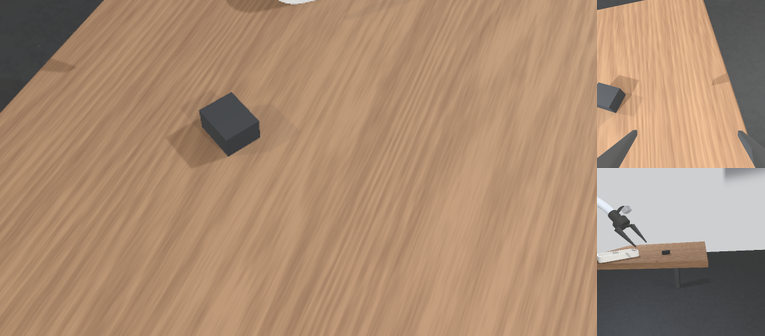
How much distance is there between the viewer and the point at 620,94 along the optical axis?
0.868 feet

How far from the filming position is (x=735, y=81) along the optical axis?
1220 mm

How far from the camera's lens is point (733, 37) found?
1.415 metres

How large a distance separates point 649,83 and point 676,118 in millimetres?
74

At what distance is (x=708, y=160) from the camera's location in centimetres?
21.4

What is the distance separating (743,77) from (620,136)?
1.117 metres

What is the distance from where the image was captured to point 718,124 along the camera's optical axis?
9.21 inches

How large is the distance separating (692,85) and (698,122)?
5.9 cm

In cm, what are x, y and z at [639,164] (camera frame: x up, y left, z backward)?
(-10.0, 5.1, -22.4)

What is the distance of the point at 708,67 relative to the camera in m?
0.280

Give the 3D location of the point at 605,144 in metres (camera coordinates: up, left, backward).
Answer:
(-0.082, 0.101, -0.242)

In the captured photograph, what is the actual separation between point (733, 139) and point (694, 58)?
0.139 m

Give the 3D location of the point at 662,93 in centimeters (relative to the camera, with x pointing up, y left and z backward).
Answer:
(-1.4, 2.8, -26.9)

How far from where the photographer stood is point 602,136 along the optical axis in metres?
0.249

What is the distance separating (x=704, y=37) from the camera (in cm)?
31.2

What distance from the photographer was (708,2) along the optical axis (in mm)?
1664
